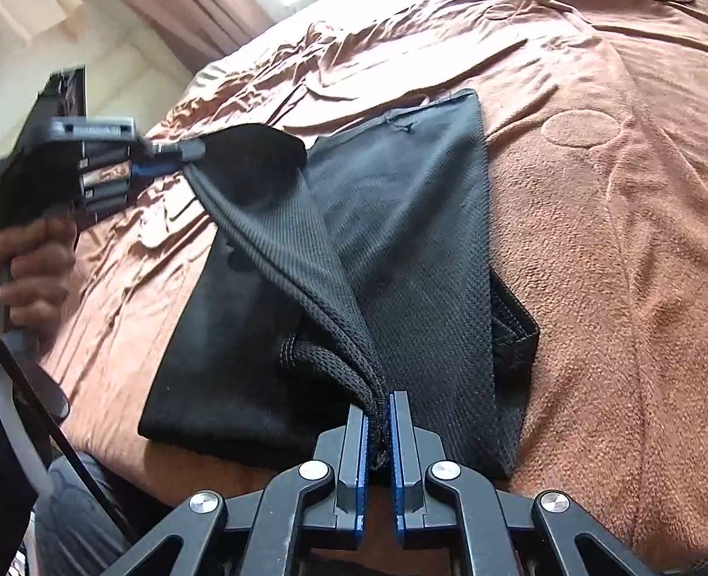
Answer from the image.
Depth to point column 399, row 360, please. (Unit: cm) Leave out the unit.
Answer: 15.4
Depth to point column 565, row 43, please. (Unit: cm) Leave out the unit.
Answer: 27.2
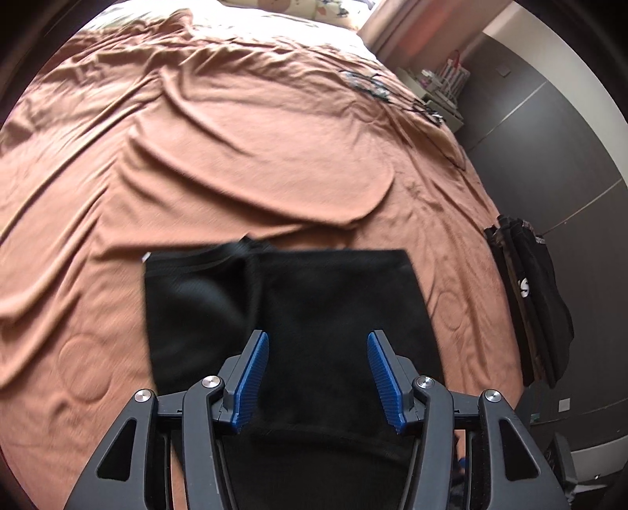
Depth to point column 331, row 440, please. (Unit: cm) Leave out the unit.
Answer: 14.7
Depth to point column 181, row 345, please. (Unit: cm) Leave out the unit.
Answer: 13.8
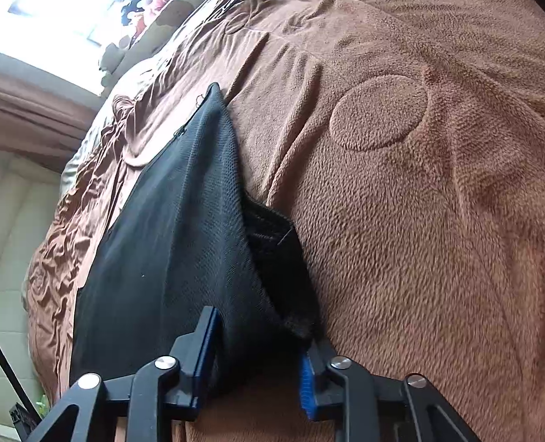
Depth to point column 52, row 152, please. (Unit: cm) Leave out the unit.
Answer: 119.3
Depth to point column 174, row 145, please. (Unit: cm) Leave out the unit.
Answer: 27.4
